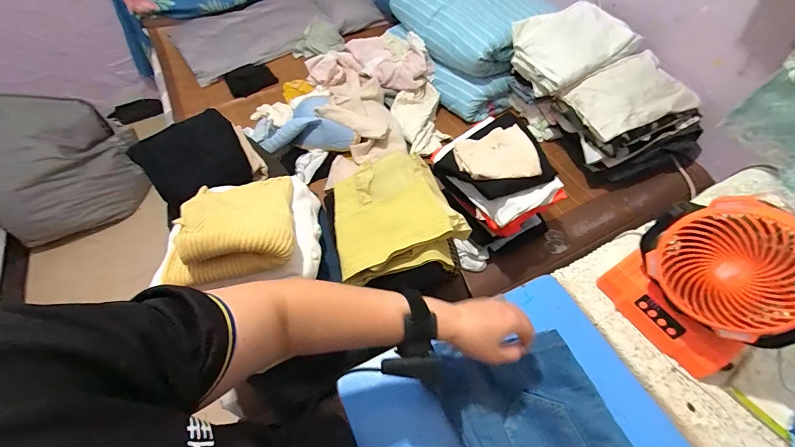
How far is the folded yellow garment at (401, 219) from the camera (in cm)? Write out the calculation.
Endpoints: (332, 223), (468, 224)
Real span ≈ 25.9 cm
Span in the image = √((468 − 332)² + (224 − 223)²) = 136 px
Focal length ≈ 360 px
Distance from the camera = focal length × real span ÷ span in the image = 360 × 25.9 ÷ 136 = 68.6 cm
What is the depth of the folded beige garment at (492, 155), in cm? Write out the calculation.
Endpoints: (455, 162), (535, 147)
Real span ≈ 20.0 cm
Span in the image = √((535 − 455)² + (162 − 147)²) = 81 px
Distance from the camera = focal length × real span ÷ span in the image = 360 × 20.0 ÷ 81 = 88.9 cm
